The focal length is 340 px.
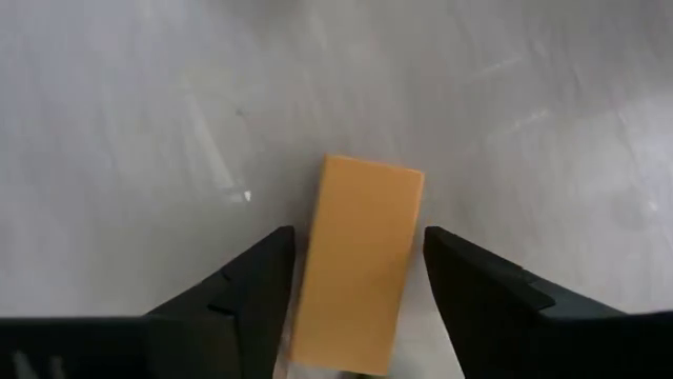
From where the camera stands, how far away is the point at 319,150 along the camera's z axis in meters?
0.110

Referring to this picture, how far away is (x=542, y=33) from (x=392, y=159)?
0.215ft

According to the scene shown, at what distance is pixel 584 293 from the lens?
0.119 metres

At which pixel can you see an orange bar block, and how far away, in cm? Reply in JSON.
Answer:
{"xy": [359, 268], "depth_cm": 9.3}

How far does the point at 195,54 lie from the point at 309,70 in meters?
0.035

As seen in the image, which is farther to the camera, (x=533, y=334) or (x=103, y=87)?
(x=103, y=87)

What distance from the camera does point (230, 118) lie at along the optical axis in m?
0.107

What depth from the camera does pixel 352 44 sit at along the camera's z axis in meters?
0.109

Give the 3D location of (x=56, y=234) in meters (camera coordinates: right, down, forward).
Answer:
(-0.086, 0.014, 0.105)

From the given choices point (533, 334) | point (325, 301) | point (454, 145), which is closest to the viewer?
point (533, 334)

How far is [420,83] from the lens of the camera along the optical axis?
0.364ft

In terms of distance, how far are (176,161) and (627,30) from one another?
0.509 feet

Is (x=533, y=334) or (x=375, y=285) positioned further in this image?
(x=375, y=285)

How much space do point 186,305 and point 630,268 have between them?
14.4 cm

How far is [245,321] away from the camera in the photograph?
6.3 centimetres

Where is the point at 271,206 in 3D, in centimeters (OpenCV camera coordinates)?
(-2.0, 0.6, 11.0)

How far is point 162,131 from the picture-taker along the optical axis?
0.348ft

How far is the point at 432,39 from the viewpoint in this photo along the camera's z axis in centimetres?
11.1
